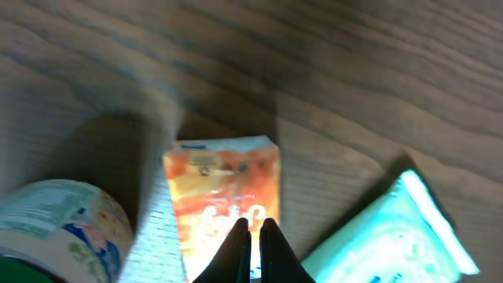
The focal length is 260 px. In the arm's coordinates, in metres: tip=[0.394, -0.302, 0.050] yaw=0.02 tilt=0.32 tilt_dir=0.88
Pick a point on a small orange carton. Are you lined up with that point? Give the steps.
Small orange carton: pixel (224, 185)
Going straight down, the gripper lands at: (241, 206)
Error right in the picture ≈ -0.007 m
Error up in the picture ≈ 0.010 m
Picture right, in the arm's axes = (cos(yaw), sin(yaw)) = (cos(0.02), sin(0.02)) = (1.000, 0.020)
Picture up, in the arm's axes = (-sin(yaw), cos(yaw)) = (-0.020, 1.000)
Move = error right * picture right + error up * picture up = -0.007 * (1.000, 0.020) + 0.010 * (-0.020, 1.000) = (-0.007, 0.010) m
Target = tip + move = (0.394, -0.302) + (-0.007, 0.010) = (0.387, -0.292) m
Length of the move = sqrt((-0.007)^2 + 0.010^2) = 0.012 m
Lined up (within 0.02 m)? 0.012 < 0.02, so yes
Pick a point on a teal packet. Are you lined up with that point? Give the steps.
Teal packet: pixel (393, 235)
Going straight down, the gripper lands at: (241, 206)
Error right in the picture ≈ 0.093 m
Error up in the picture ≈ -0.032 m
Picture right, in the arm's axes = (cos(yaw), sin(yaw)) = (cos(0.02), sin(0.02)) = (1.000, 0.020)
Picture up, in the arm's axes = (-sin(yaw), cos(yaw)) = (-0.020, 1.000)
Move = error right * picture right + error up * picture up = 0.093 * (1.000, 0.020) + (-0.032) * (-0.020, 1.000) = (0.094, -0.030) m
Target = tip + move = (0.394, -0.302) + (0.094, -0.030) = (0.488, -0.332) m
Length of the move = sqrt(0.094^2 + (-0.030)^2) = 0.099 m
Lined up (within 0.02 m)? 0.099 >= 0.02, so no
